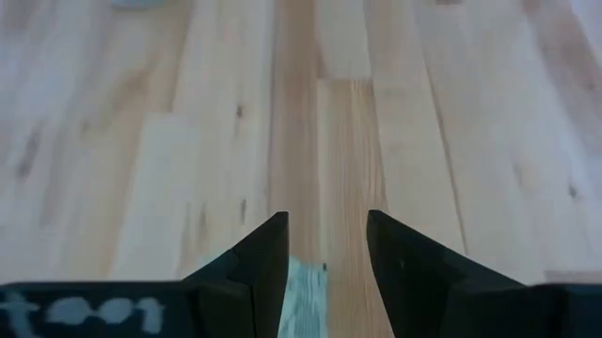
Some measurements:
Is pixel (160, 143) in front of pixel (272, 244), as seen from the camera? True or false? false
If I'm looking through this camera, how far away is pixel (576, 105)? A rough figure will do. 22 centimetres
Length of the straight line joining pixel (582, 198) and pixel (296, 110)? A rough figure will do. 20 centimetres
Give me the range from the camera to pixel (185, 90). A rough figure will do. 24 centimetres
What's the as-the-crow-flies distance from pixel (272, 244) to pixel (160, 143)? A rough figure will do. 18 centimetres
Verify: pixel (347, 248) has smaller depth from the camera than pixel (296, 110). True or false? true
Depth estimate for pixel (582, 198), please. A rough figure will do. 19 centimetres
